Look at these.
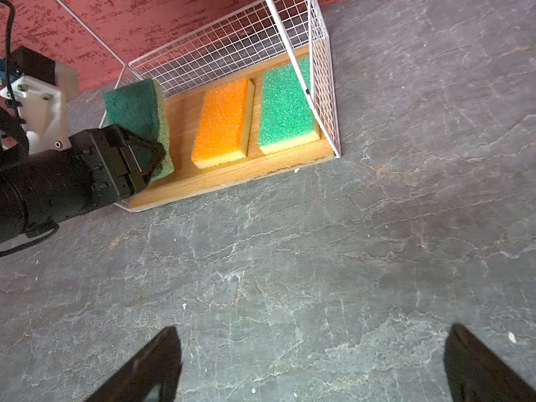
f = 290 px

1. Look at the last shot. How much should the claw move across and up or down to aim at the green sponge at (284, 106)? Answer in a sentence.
Centering the claw on the green sponge at (284, 106) means moving it 0.024 meters left and 0.007 meters up.
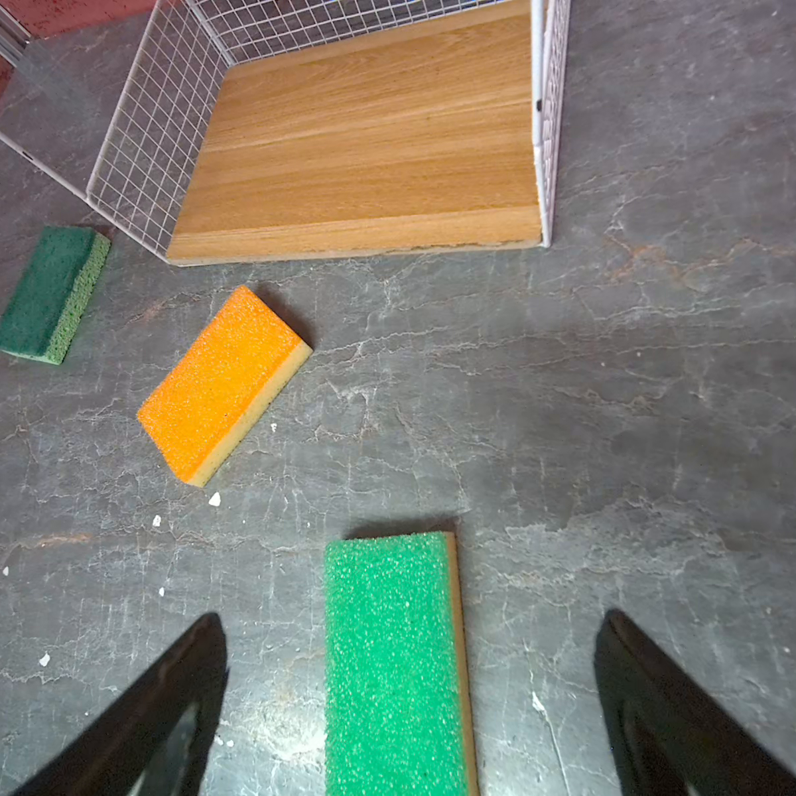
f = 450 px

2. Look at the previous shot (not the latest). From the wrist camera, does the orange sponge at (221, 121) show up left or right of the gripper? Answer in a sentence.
With respect to the fingers, the orange sponge at (221, 121) is located on the left.
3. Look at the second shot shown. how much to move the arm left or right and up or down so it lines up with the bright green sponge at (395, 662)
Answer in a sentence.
Lining the jaws up with the bright green sponge at (395, 662) requires a translation of 0.002 meters left and 0.120 meters down.
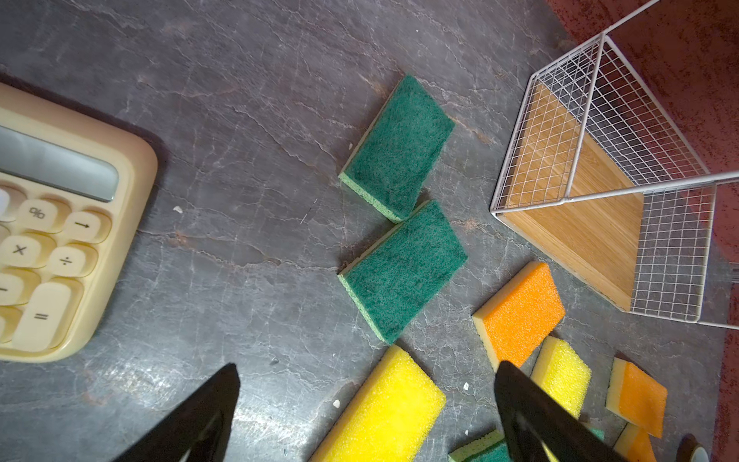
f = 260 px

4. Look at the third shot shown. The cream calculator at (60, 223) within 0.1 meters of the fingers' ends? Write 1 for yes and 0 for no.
0
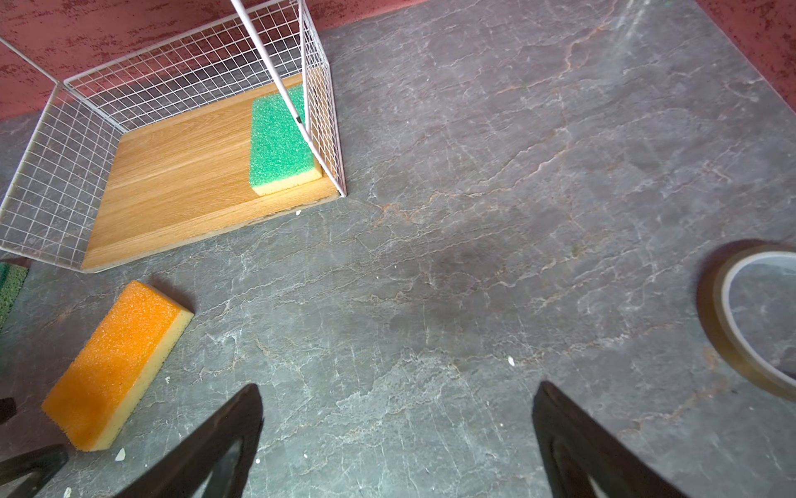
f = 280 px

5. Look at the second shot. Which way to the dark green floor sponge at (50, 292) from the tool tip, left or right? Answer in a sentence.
To line up with the dark green floor sponge at (50, 292), the gripper must shift left.
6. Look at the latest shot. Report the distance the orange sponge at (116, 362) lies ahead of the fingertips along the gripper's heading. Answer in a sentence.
The along-axis distance from the fingertips to the orange sponge at (116, 362) works out to 0.113 meters.
